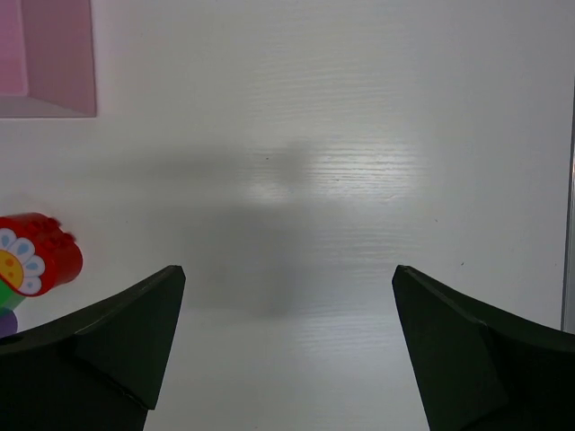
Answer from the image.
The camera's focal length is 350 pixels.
Q1. What depth does the camera see the point at <389, 272> at? Reply in plain English.
A1. 10.8 inches from the camera.

Q2. distance camera the point at <218, 266>
Reply in plain English.
A2. I'd estimate 10.7 inches.

Q3. Distance from camera: which is greater, the point at <232, 396> or the point at <66, 66>? Reply in plain English.
A3. The point at <232, 396> is the more distant one.

